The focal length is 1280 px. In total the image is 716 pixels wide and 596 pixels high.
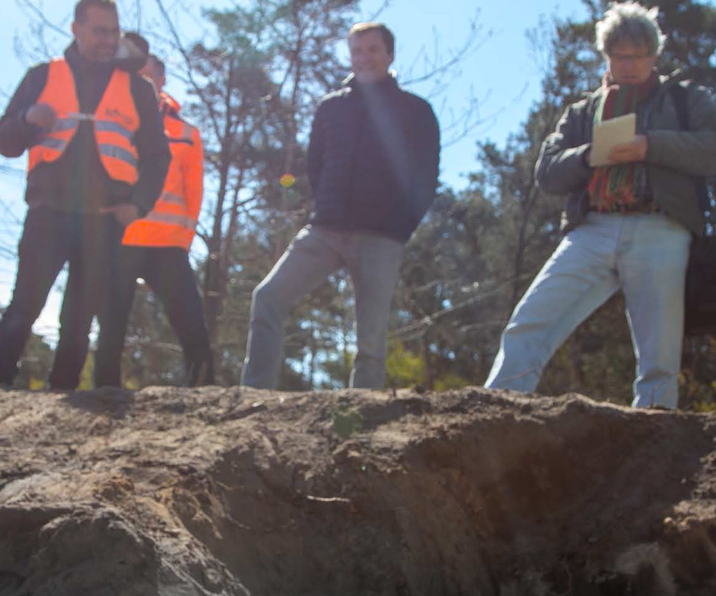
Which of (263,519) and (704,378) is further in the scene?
(704,378)

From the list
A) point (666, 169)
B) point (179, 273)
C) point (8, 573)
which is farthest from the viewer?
point (179, 273)

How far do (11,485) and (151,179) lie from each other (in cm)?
277

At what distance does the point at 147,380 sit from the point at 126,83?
8180mm

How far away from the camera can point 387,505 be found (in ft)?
13.9

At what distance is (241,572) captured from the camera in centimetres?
375

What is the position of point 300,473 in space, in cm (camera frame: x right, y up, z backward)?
(-19, -59, -427)

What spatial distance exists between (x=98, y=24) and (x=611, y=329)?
9018 mm

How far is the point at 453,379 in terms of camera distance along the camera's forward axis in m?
10.8

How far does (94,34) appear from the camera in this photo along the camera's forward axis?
20.8ft

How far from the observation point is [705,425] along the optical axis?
461 centimetres

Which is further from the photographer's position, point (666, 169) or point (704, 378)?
point (704, 378)

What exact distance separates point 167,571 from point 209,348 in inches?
137

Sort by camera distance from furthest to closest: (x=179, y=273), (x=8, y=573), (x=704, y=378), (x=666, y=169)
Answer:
(x=704, y=378) → (x=179, y=273) → (x=666, y=169) → (x=8, y=573)

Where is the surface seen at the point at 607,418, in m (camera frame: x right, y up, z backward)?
(0.90, -0.43, -4.62)

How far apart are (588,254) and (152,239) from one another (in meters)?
2.74

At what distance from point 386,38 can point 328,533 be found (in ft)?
9.60

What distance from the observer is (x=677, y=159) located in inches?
204

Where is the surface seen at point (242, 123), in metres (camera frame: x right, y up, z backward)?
(-1.11, 1.67, -12.22)

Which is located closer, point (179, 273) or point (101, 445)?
point (101, 445)

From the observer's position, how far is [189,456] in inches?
165

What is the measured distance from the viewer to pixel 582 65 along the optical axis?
64.2 feet

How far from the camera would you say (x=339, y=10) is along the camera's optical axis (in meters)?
13.1
